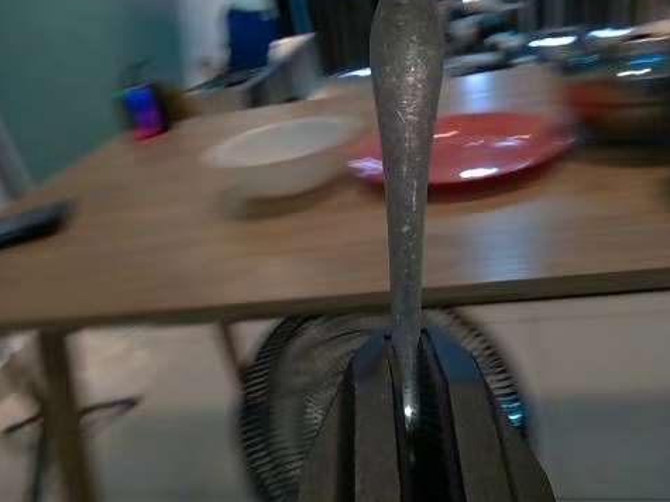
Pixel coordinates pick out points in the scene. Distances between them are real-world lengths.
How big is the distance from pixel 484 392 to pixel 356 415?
0.020 m

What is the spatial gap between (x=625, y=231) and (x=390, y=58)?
1.132 feet

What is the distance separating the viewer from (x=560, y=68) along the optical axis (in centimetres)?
58.7

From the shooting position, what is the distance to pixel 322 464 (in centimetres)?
7.5

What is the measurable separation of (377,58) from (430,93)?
0.039 feet

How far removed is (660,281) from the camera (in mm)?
352

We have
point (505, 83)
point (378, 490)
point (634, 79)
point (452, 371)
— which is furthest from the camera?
point (505, 83)

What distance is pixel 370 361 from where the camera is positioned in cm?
9.2

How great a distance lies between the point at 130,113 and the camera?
98.2 centimetres

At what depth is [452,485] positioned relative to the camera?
7.1 centimetres

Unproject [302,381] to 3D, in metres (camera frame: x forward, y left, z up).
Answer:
(0.656, 0.037, -0.149)

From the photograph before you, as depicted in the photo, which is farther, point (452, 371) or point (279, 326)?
point (279, 326)

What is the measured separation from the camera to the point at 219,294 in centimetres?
42.5

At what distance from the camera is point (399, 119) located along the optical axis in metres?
0.107

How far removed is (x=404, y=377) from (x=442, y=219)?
38.7cm

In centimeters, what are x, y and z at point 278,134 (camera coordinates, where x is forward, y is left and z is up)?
(68.1, 6.6, 13.6)

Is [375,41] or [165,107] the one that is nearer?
[375,41]

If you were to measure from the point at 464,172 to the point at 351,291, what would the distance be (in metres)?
0.208

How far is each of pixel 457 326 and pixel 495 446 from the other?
55.1cm

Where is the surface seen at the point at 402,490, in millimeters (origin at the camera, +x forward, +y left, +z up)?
(68, -8, -29)

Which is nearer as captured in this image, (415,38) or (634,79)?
(415,38)

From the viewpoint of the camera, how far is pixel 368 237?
463mm

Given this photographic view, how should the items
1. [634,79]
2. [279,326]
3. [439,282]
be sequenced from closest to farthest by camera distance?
1. [439,282]
2. [634,79]
3. [279,326]
